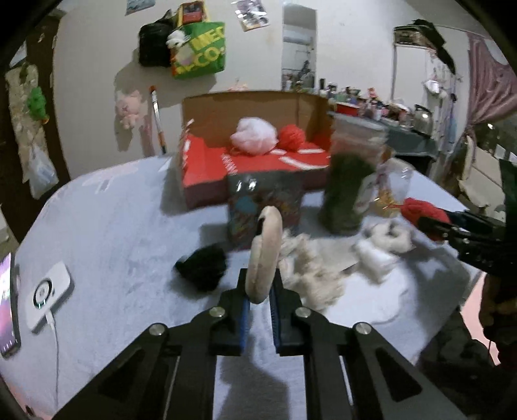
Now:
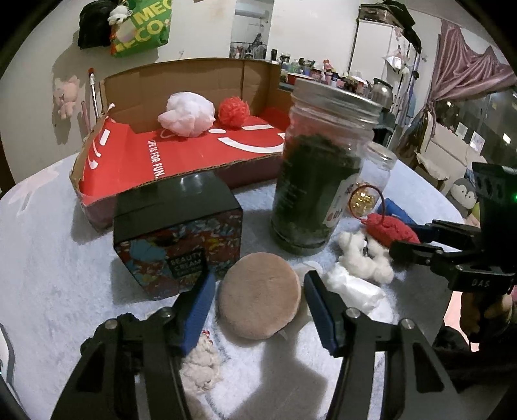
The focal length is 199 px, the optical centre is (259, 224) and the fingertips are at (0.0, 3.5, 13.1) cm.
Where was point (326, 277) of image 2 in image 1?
[355, 245]
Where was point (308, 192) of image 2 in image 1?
[342, 188]
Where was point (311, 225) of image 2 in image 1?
[345, 211]
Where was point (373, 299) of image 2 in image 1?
[387, 262]
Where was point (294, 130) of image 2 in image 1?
[334, 149]
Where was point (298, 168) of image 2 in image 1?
[337, 172]
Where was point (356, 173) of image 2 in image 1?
[373, 174]
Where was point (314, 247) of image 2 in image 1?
[349, 229]
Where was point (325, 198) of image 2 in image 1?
[354, 192]
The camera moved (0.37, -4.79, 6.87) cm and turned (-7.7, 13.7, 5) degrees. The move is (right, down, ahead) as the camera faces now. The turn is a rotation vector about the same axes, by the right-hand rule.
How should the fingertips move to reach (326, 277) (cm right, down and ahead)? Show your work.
Match in image 1: (355, 245)
Lens distortion: small
With the camera's turn undone = (355, 245) rotated by (7.7, -13.7, -5) degrees = (302, 212)
Parallax in y = 212 - 277 = -65 px
Pixels from centre = 212 - 224 = -12 px
Depth = (focal length × move down - pixels from centre × move ahead) / parallax = (199 × (-4.79) - (-12) × 6.87) / (-65) = (-953.21 - (-82.44)) / (-65) = -870.77 / (-65) = 13.4 cm
Right of the camera ≈ 4.9 cm
Down from the camera ≈ 3.9 cm
Offset = (right, down, depth) - fingertips = (4.9, 3.9, 13.4) - (0.0, 3.5, 13.1) = (4.9, 0.4, 0.3) cm
Between the fingers? maybe
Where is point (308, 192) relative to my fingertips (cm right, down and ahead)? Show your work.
Match in image 1: (342, 188)
Lens distortion: too large to triangulate
Depth ≈ 12.3 cm
Right of the camera ≈ 3.2 cm
Down from the camera ≈ -2.0 cm
Offset = (right, down, depth) - fingertips = (3.2, -2.0, 12.3) - (0.0, 3.5, 13.1) = (3.2, -5.5, -0.8) cm
Between the fingers? no
